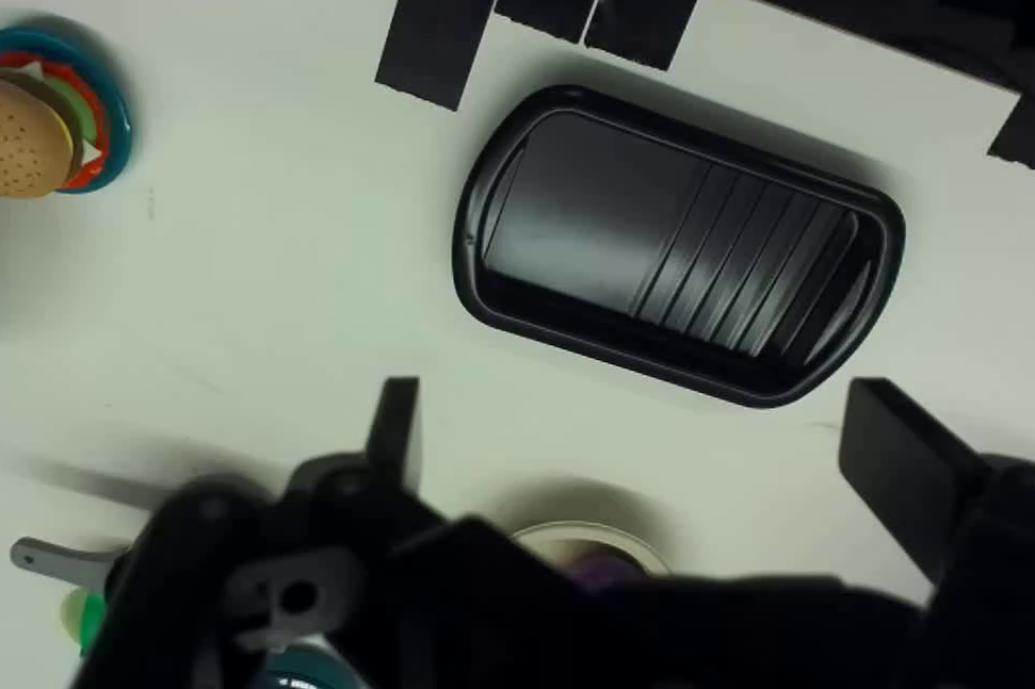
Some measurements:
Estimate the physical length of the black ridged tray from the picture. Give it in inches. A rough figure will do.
10 inches

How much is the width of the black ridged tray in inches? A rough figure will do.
6 inches

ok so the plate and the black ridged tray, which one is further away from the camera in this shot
the plate

